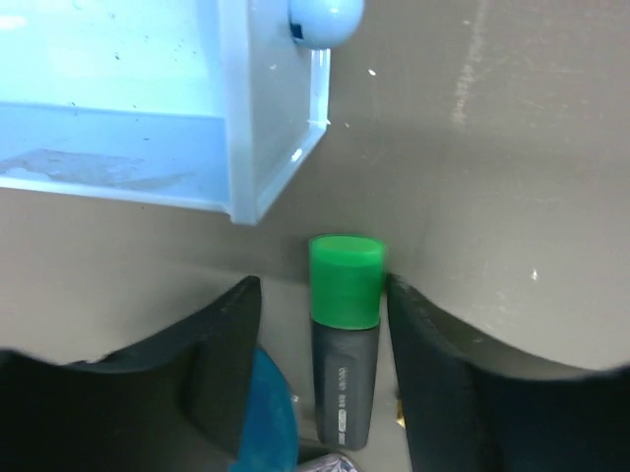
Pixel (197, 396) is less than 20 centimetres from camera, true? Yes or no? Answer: yes
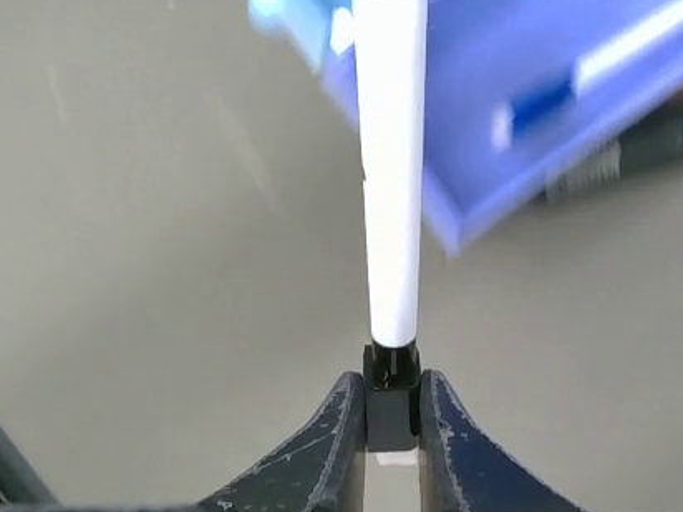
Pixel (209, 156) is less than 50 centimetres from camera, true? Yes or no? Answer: yes
